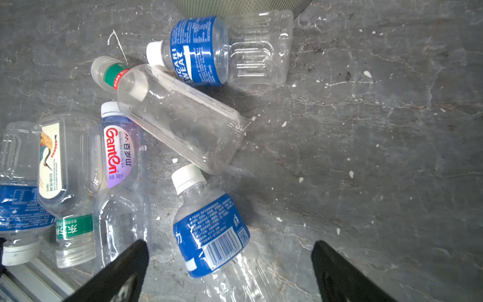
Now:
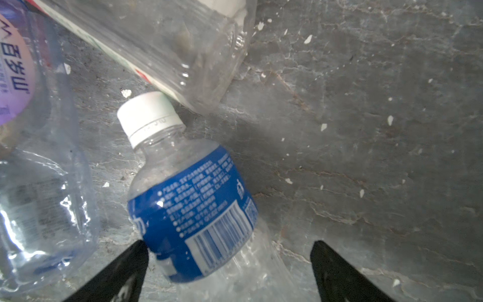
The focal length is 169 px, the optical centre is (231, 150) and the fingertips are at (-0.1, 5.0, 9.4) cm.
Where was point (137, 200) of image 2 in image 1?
[178, 224]
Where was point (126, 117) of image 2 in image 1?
[176, 178]
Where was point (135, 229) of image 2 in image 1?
[172, 251]
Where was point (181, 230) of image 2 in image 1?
[200, 240]
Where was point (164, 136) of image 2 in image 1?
[194, 187]
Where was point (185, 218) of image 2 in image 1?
[202, 233]
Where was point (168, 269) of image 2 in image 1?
[191, 266]
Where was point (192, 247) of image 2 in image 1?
[205, 251]
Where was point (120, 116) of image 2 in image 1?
[172, 178]
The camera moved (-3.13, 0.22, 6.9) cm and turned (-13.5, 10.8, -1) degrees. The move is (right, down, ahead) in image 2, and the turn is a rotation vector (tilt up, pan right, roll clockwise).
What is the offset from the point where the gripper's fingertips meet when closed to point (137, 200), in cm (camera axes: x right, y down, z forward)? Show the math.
Same point in image 1: (178, 224)
Lens distortion: small, but non-square pixels can throw off triangulation
Estimated depth ≈ 7.7 cm
Right of the camera ≈ -4.3 cm
Down from the camera ≈ 2.1 cm
From the fingertips = (right, down, depth) − fingertips = (-4.3, 2.1, 7.7) − (-0.1, 5.0, 9.4) = (-4.2, -2.9, -1.7) cm
Would the fingertips close on that exact spot? no
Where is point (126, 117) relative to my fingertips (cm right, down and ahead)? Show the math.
Same point in image 1: (176, 178)
Lens distortion: small, but non-square pixels can throw off triangulation
Estimated depth ≈ 9.0 cm
Right of the camera = (x − centre x) × depth / focal length = (126 − 231) × 9.0 / 169 = -5.6 cm
Down from the camera = (y − centre y) × depth / focal length = (117 − 150) × 9.0 / 169 = -1.8 cm
From the fingertips = (right, down, depth) − fingertips = (-5.6, -1.8, 9.0) − (-0.1, 5.0, 9.4) = (-5.5, -6.8, -0.4) cm
Would the fingertips close on that exact spot? no
